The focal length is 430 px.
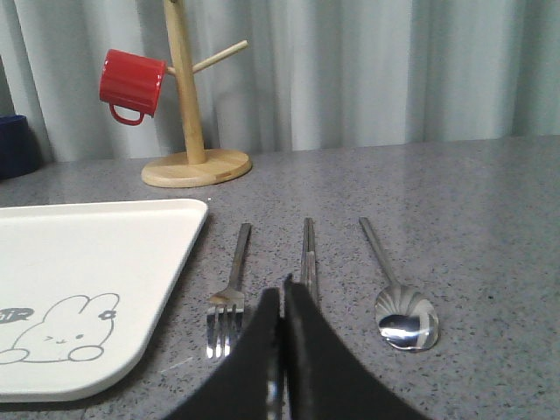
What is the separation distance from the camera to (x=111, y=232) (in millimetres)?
423

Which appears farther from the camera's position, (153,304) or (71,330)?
(153,304)

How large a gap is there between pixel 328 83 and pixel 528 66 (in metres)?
0.29

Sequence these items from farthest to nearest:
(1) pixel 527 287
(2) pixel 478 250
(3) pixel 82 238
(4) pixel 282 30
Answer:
(4) pixel 282 30
(3) pixel 82 238
(2) pixel 478 250
(1) pixel 527 287

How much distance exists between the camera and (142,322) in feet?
0.94

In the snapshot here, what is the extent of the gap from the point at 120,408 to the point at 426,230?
11.08 inches

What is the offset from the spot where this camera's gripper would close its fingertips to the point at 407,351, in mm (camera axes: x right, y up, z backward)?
(71, -54, -130)

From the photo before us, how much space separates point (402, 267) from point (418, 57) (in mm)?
403

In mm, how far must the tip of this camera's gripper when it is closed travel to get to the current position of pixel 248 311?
181

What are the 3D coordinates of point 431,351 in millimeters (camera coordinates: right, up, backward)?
(87, -86, -245)

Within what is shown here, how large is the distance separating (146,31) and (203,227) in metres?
0.36

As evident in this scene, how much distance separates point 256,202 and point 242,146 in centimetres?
22.2

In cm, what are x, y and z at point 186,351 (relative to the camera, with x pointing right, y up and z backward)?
(-5.4, -9.0, -25.8)

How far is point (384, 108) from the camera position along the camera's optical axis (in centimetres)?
65.5

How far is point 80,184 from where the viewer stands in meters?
0.58

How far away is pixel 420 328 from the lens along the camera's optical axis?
0.26 m

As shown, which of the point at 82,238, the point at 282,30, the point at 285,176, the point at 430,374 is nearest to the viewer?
the point at 430,374

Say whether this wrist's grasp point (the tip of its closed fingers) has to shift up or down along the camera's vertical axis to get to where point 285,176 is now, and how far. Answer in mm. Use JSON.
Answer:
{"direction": "up", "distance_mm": 63}

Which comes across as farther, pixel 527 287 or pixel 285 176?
pixel 285 176

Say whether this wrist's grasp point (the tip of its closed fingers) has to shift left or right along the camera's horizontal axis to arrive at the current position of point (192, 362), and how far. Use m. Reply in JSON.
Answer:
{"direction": "left", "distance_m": 0.051}

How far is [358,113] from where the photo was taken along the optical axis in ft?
2.18

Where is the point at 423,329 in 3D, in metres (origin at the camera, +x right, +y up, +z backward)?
(0.086, -0.076, -0.255)

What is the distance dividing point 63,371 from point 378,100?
21.58 inches

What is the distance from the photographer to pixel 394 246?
0.36m

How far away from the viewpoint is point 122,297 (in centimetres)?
31.5

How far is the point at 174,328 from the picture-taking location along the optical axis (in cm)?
27.9
